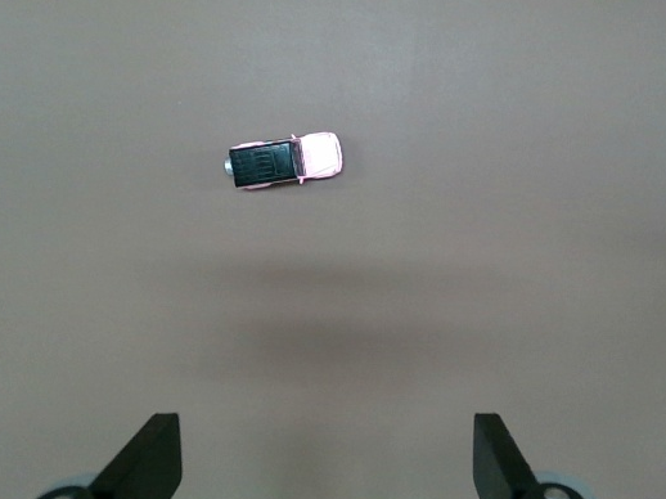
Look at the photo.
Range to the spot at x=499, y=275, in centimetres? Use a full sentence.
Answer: The z-distance from the camera to the spot at x=499, y=275 is 61.4 cm.
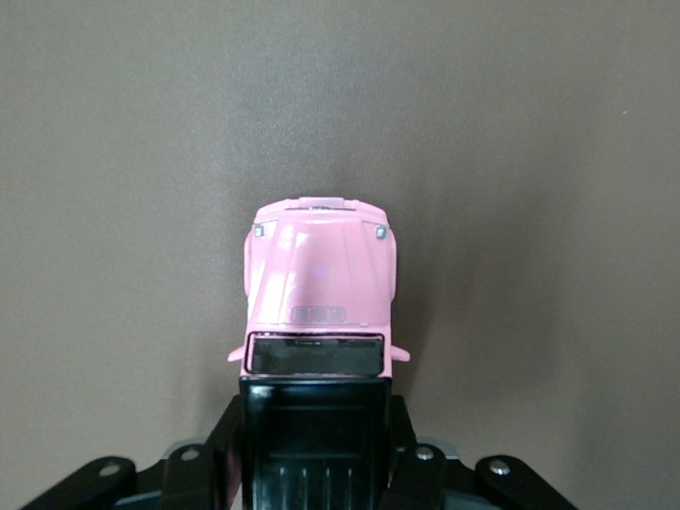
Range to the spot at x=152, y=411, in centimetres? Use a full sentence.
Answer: The z-distance from the camera to the spot at x=152, y=411 is 16.7 cm.
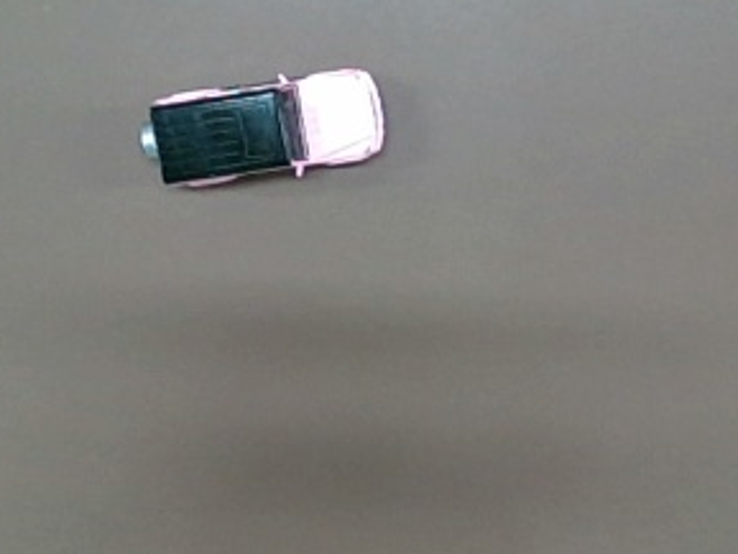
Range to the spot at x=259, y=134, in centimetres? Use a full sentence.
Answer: The z-distance from the camera to the spot at x=259, y=134 is 54.5 cm.
